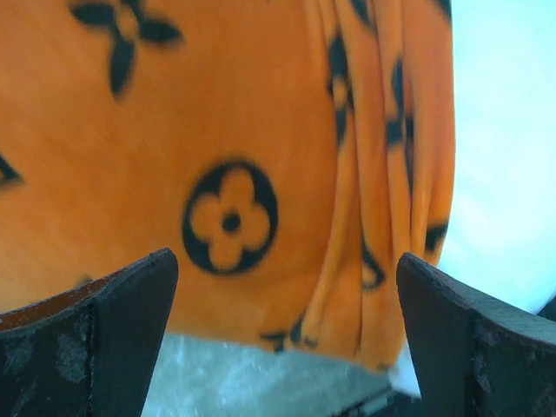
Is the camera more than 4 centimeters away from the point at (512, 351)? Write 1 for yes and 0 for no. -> 1
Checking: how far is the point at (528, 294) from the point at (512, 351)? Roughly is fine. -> 22 centimeters
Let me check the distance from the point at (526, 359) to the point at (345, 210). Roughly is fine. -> 14 centimeters
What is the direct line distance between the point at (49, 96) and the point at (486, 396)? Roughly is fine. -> 20 centimeters
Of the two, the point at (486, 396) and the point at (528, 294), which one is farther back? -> the point at (528, 294)
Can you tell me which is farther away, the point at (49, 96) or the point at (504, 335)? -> the point at (49, 96)
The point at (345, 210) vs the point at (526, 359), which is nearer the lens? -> the point at (526, 359)
